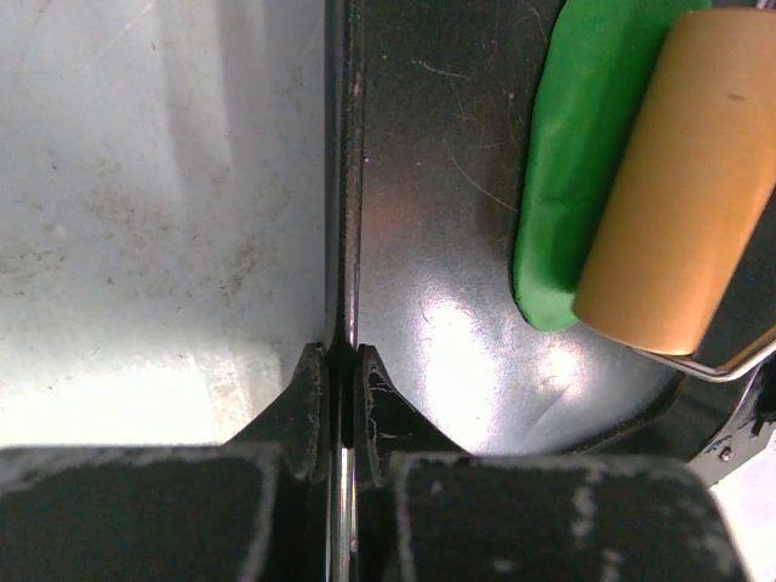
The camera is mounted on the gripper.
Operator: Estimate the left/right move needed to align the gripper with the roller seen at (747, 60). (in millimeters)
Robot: 105mm to the right
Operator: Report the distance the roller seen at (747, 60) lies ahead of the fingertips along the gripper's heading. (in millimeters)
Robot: 50mm
